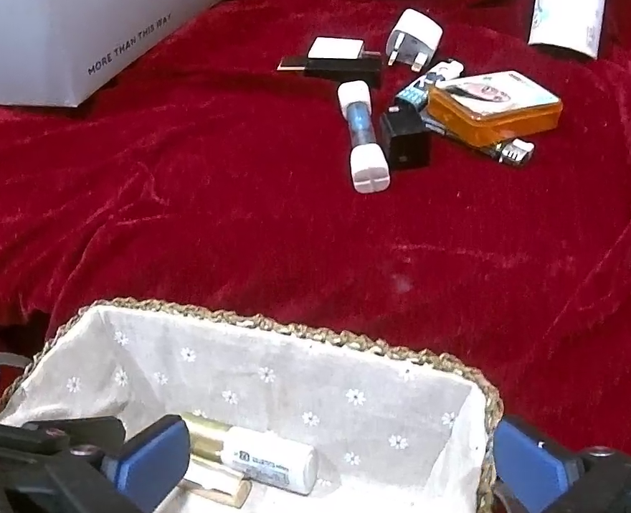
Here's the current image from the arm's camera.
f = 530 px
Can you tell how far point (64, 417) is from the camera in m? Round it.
Approximately 0.26 m.
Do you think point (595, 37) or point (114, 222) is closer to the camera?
It's point (114, 222).
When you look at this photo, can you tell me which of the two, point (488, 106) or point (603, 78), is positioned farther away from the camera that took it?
Point (603, 78) is further away.
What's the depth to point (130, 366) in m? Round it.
I'd estimate 0.30 m.
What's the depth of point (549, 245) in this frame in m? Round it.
Depth: 0.28 m.
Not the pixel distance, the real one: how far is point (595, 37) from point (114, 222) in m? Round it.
I get 0.40 m.
